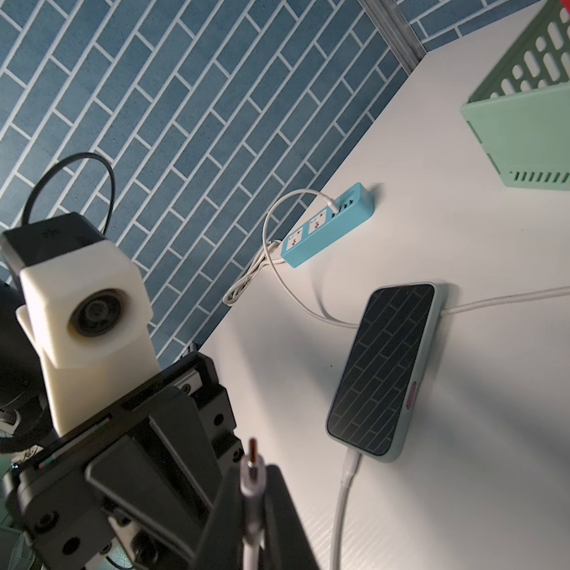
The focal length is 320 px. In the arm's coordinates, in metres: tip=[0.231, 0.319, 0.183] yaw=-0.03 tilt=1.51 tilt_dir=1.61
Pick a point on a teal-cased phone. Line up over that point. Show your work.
Teal-cased phone: pixel (385, 365)
Going straight down, the gripper lands: below the picture
Error right in the picture ≈ 0.008 m
Error up in the picture ≈ 0.151 m
Picture right, in the arm's axes = (cos(yaw), sin(yaw)) = (cos(-0.03), sin(-0.03)) = (1.000, -0.030)
Picture up, in the arm's axes = (-sin(yaw), cos(yaw)) = (0.030, 1.000)
Move = error right × picture right + error up × picture up = 0.008 × (1.000, -0.030) + 0.151 × (0.030, 1.000) = (0.013, 0.151) m
Target = tip + move = (0.231, 0.319) + (0.013, 0.151) = (0.244, 0.470) m
Distance to move = √(0.013² + 0.151²) = 0.152 m
Lined up to begin with (within 0.02 m)? 0.152 ≥ 0.02, so no
